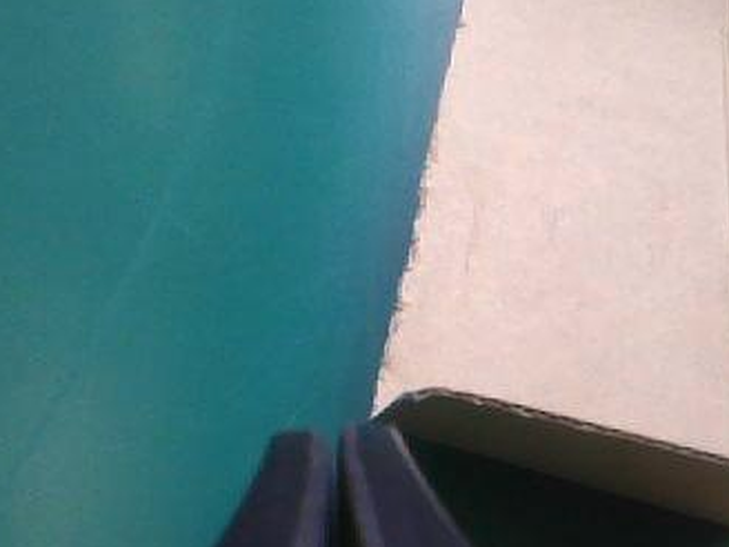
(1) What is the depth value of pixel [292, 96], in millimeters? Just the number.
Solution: 416
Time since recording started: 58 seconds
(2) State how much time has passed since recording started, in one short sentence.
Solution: 58 seconds have passed since recording started.
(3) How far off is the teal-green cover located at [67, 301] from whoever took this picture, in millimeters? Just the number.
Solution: 354
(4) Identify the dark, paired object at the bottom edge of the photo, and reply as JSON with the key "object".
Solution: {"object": "gripper fingers"}
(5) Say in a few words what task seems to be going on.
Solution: Handling a piece of cardboard
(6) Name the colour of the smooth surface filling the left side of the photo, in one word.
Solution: Teal
